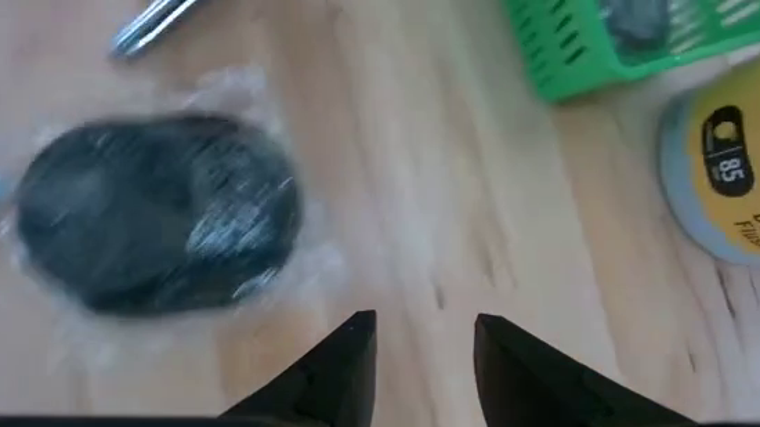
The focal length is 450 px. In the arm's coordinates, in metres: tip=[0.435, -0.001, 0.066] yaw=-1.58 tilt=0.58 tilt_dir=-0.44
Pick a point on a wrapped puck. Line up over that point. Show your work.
Wrapped puck: pixel (155, 209)
Spot straight below the gripper: (359, 325)
Error right in the picture ≈ -0.077 m
Error up in the picture ≈ 0.040 m
Picture right, in the arm's axes = (cos(yaw), sin(yaw)) = (cos(-1.58), sin(-1.58)) = (-0.009, -1.000)
Picture up, in the arm's axes = (-sin(yaw), cos(yaw)) = (1.000, -0.009)
Move = error right · picture right + error up · picture up = -0.077 · (-0.009, -1.000) + 0.040 · (1.000, -0.009) = (0.041, 0.077) m
Target = tip + move = (0.435, -0.001) + (0.041, 0.077) = (0.476, 0.076) m
Length of the move = √(0.041² + 0.077²) = 0.087 m
Lined up before moving (within 0.02 m)? 0.087 ≥ 0.02, so no
